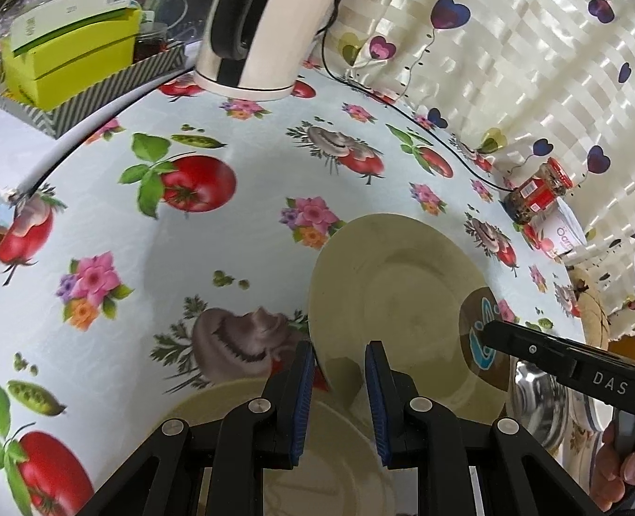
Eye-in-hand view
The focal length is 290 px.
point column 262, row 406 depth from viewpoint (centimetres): 7
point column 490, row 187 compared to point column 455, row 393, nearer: point column 455, row 393
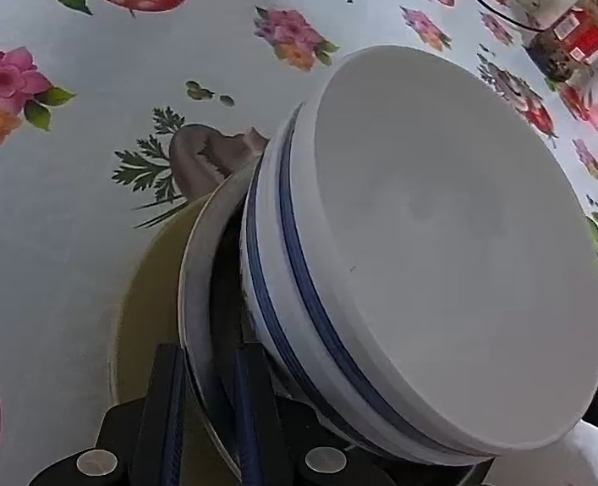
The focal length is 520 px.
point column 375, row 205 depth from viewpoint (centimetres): 13
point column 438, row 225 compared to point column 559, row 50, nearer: point column 438, row 225
